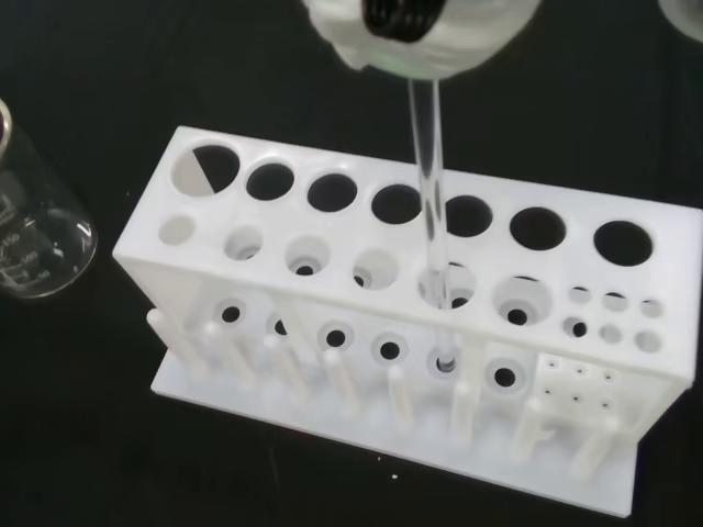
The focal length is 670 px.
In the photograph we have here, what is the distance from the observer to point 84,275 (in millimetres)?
389

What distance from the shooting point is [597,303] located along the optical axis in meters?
0.250

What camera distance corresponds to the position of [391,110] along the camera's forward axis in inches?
16.79

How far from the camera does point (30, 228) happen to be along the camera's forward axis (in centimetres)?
34.2

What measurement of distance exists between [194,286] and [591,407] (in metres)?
0.202

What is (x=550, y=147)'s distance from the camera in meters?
0.399

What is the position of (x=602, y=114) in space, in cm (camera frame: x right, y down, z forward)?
(14.9, -9.0, 40.7)

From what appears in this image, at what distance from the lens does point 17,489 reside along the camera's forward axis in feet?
1.087

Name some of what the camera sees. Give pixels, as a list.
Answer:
- clear glass rod [431,210]
- small clear beaker [28,231]

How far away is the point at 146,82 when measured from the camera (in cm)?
46.2

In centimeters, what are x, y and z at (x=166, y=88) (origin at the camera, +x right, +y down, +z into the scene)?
(-12.8, -12.0, 45.7)

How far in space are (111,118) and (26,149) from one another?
127 mm

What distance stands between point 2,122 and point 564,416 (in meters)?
0.298

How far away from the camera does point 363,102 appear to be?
0.432 meters

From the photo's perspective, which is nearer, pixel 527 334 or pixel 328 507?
pixel 527 334

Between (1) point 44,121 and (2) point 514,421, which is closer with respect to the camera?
(2) point 514,421

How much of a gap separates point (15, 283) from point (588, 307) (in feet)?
0.969

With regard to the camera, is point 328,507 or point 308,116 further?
point 308,116
